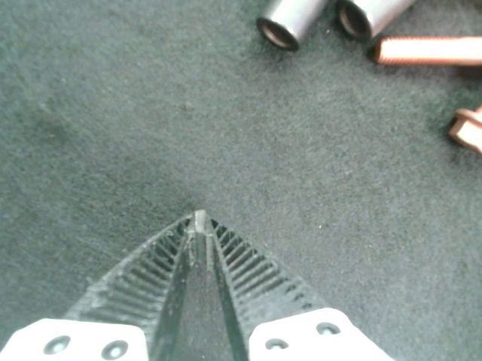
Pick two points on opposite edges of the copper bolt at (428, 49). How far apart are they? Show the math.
Physical size ~ 1.1 cm
Opposite edges: (428, 37), (428, 64)
Size in the image = 64 - 37 = 27 px
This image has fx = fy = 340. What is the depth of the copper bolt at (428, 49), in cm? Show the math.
Distance = focal length * physical size / size in the image = 340 * 1.1 / 27 = 13.9 cm
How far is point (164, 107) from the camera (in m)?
0.150
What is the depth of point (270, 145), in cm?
15.2
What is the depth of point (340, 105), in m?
0.153
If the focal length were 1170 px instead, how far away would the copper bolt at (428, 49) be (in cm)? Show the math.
Distance = focal length * physical size / size in the image = 1170 * 1.1 / 27 = 47.7 cm
